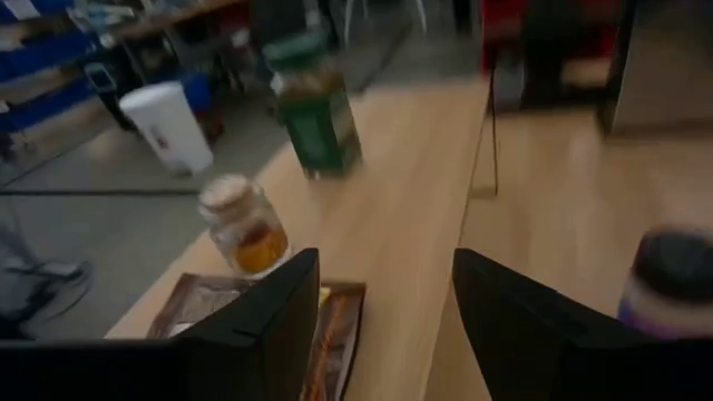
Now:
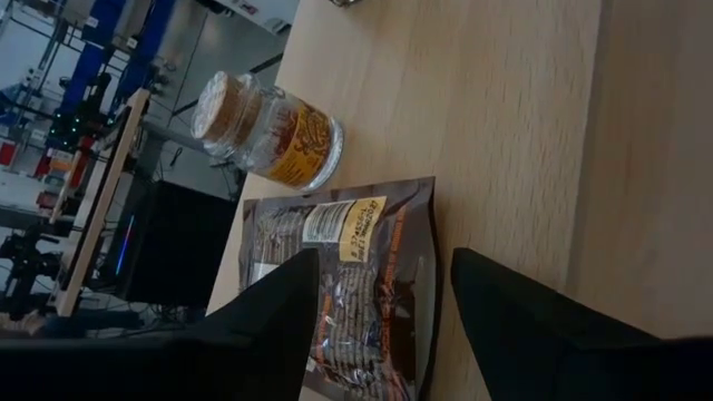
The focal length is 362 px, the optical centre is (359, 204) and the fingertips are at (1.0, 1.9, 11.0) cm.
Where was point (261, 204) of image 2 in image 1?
[200, 279]
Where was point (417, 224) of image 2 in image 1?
[351, 309]
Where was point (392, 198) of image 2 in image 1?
[337, 293]
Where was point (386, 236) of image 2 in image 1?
[330, 315]
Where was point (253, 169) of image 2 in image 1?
[219, 244]
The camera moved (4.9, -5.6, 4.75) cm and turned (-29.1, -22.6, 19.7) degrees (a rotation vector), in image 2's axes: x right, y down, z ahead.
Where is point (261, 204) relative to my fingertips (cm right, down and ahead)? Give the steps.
Same point in image 1: (200, 279)
Lens distortion: small
With the camera's turn undone = (200, 279) rotated by (29.1, 22.6, -19.7) degrees = (352, 116)
Shift in x = 352 − 261 = 91 px
Pixels from centre = 352 − 359 = -7 px
Depth = (focal length × move right − pixels from centre × move ahead) / shift = (362 × 4.9 − (-7) × 4.75) / 91 = (1773.8 − (-33.25)) / 91 = 1807.05 / 91 = 19.9 cm
Right of the camera = (x − centre x) × depth / focal length = (261 − 359) × 19.9 / 362 = -5.4 cm
Down from the camera = (y − centre y) × depth / focal length = (204 − 204) × 19.9 / 362 = 0.0 cm
Offset = (right, down, depth) − fingertips = (-5.4, 0.0, 19.9) − (1.0, 1.9, 11.0) = (-6.4, -1.9, 8.9) cm
Would closing now pinch that exact spot? no
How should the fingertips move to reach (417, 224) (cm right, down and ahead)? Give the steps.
Same point in image 1: (351, 309)
Lens distortion: small
With the camera's turn undone = (351, 309) rotated by (29.1, 22.6, -19.7) degrees = (506, 92)
Shift in y = 92 − 224 = -132 px
Pixels from centre = 92 − 204 = -112 px
Depth = (focal length × move down − pixels from centre × move ahead) / shift = (362 × (-5.6) − (-112) × 4.75) / (-132) = (-2027.2 − (-532)) / (-132) = -1495.2 / (-132) = 11.3 cm
Right of the camera = (x − centre x) × depth / focal length = (417 − 359) × 11.3 / 362 = 1.8 cm
Down from the camera = (y − centre y) × depth / focal length = (224 − 204) × 11.3 / 362 = 0.6 cm
Offset = (right, down, depth) − fingertips = (1.8, 0.6, 11.3) − (1.0, 1.9, 11.0) = (0.8, -1.3, 0.3) cm
Would closing now pinch that exact spot? maybe
